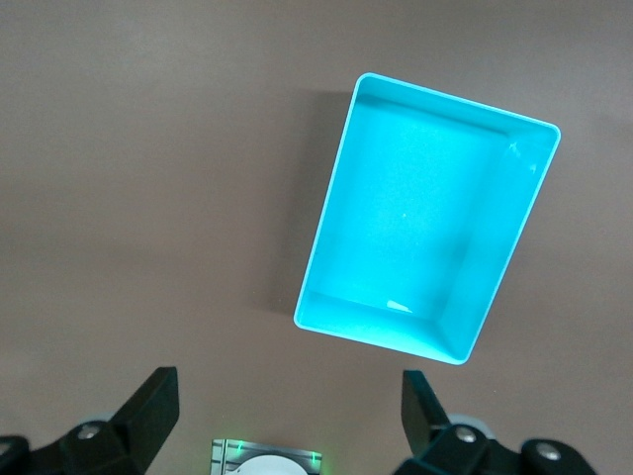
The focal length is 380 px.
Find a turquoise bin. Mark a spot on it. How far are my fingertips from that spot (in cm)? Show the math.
Where the fingertips would meet: at (293, 378), depth: about 16.4 cm
Turquoise bin: at (438, 173), depth: about 53.9 cm
Ahead = object depth - fingertip depth = 53.9 - 16.4 = 37.5 cm
Right of the fingertips: about 18.0 cm
Down from the fingertips: about -15.2 cm
Total distance = sqrt(ahead^2 + right^2 + down^2) = sqrt(37.5^2 + 18.0^2 + (-15.2)^2) = 44.3 cm
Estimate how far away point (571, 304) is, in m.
0.59
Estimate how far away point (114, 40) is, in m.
0.50
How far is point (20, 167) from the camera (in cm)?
54.3
